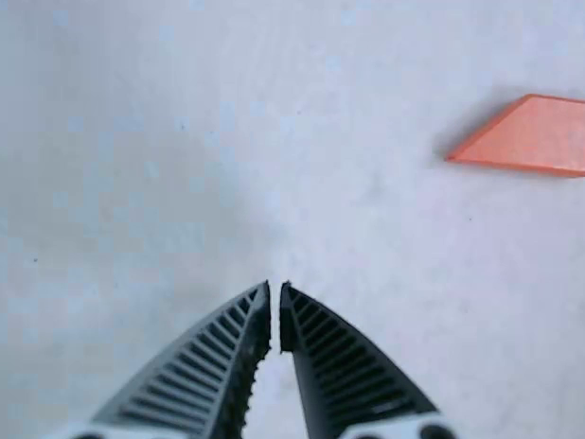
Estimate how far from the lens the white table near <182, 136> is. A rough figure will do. 0.14 m
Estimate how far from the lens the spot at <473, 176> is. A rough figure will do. 0.15 m
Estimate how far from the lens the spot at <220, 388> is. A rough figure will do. 0.08 m
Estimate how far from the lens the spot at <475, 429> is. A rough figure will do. 0.15 m
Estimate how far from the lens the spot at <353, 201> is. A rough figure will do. 0.14 m
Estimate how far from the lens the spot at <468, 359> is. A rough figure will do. 0.15 m
